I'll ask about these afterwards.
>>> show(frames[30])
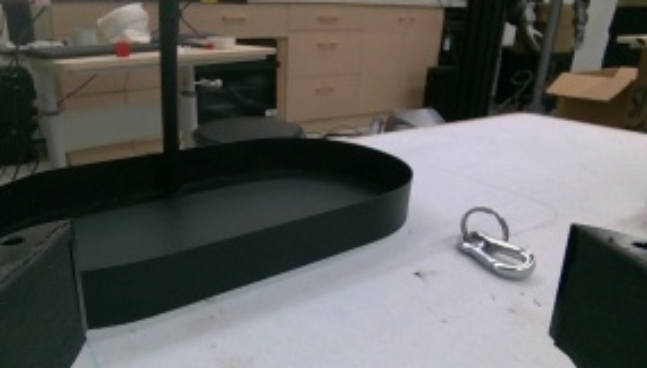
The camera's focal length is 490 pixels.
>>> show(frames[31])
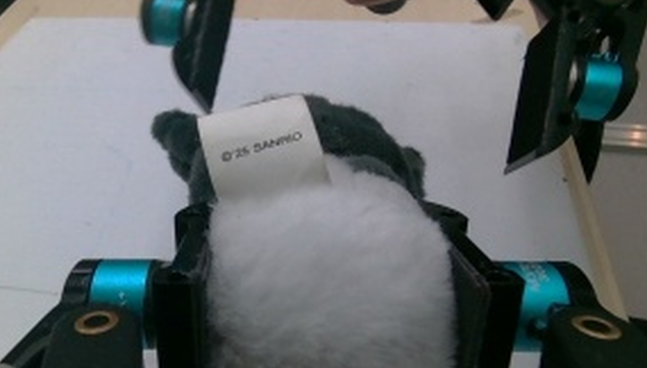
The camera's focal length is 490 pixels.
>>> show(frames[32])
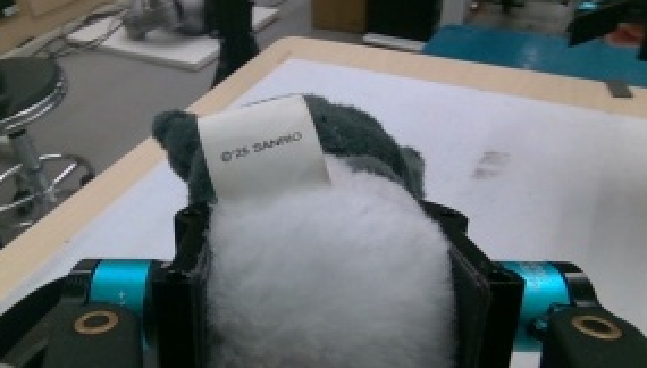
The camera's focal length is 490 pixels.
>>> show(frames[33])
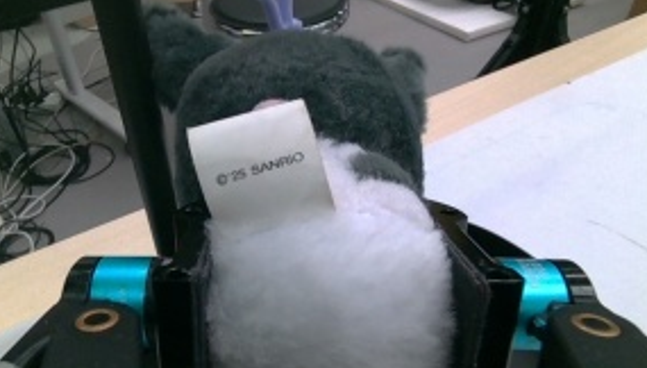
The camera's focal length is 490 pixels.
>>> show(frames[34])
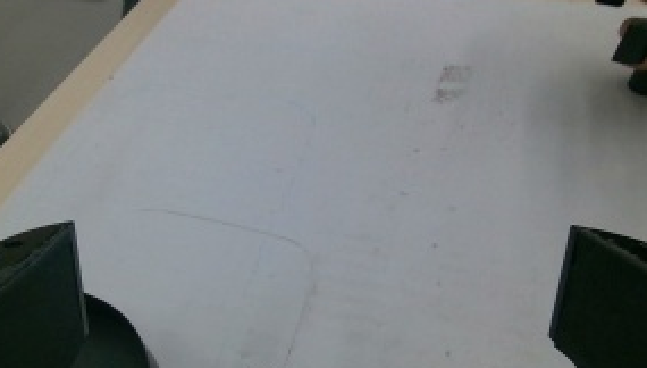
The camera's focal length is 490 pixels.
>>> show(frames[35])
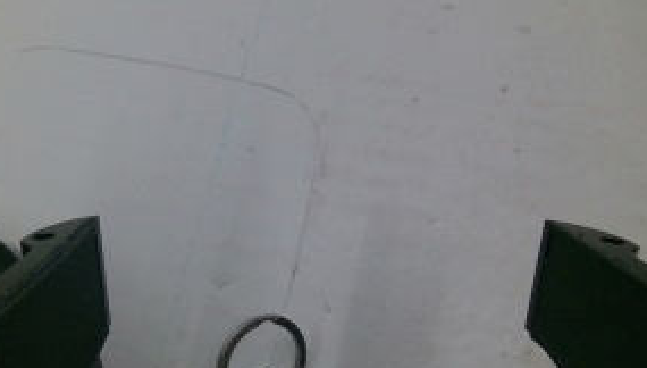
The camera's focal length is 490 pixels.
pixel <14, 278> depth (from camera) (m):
0.07
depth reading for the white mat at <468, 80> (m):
0.20
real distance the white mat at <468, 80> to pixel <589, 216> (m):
0.07
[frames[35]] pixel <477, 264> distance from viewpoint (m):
0.17
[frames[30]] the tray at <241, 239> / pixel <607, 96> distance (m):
2.24
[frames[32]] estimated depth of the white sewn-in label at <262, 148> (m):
0.09
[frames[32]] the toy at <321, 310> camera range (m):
0.08
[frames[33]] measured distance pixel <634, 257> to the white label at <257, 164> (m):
0.27
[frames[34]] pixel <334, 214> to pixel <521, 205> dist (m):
0.12
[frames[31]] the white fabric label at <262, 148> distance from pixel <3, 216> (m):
0.31
